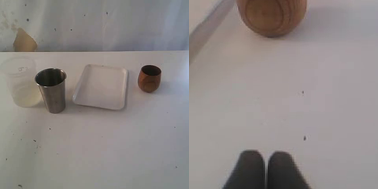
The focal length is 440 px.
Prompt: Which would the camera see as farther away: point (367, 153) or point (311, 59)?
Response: Point (311, 59), by depth.

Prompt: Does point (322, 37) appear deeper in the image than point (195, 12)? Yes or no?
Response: no

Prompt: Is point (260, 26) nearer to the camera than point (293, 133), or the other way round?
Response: Point (293, 133) is nearer.

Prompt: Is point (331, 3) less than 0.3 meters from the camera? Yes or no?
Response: no

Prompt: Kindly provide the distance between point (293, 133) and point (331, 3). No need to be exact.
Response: Looks like 0.23 meters.

